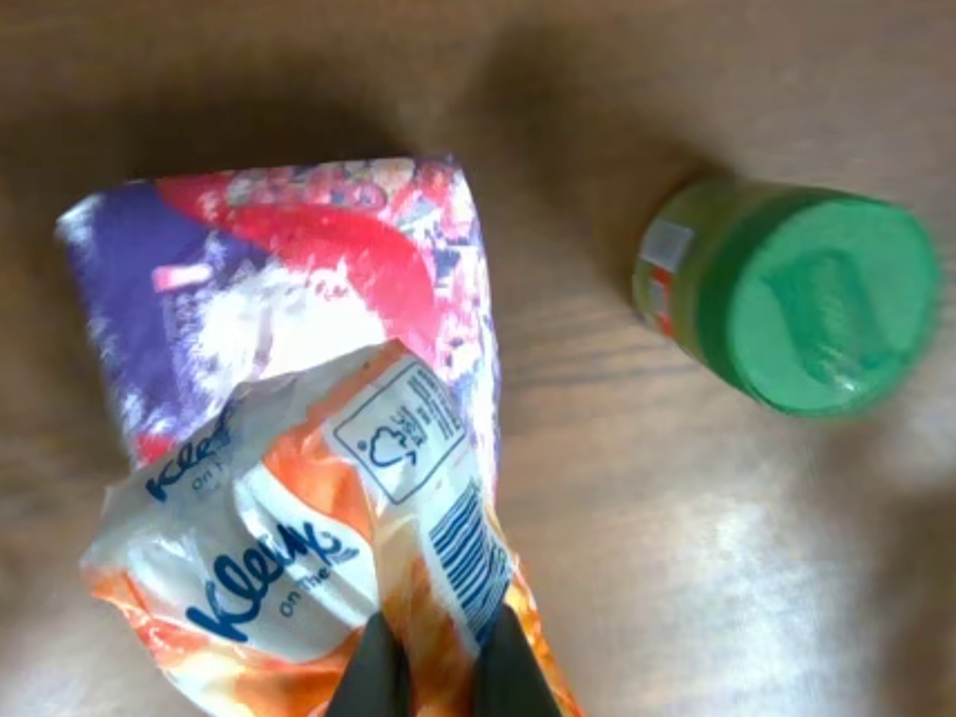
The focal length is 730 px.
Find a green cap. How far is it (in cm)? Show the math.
Pixel: (818, 298)
Edge pixels: (704, 280), (932, 327)
Apparent size = √((932 - 704)² + (327 - 280)²) = 233 px
Real size ≈ 7.0 cm
Depth = focal length · real size / apparent size = 730 · 7.0 / 233 = 21.9 cm
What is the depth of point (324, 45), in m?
0.25
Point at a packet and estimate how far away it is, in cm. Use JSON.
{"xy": [307, 521], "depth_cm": 8.9}
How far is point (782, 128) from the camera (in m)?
0.28
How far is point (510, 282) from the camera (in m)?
0.28
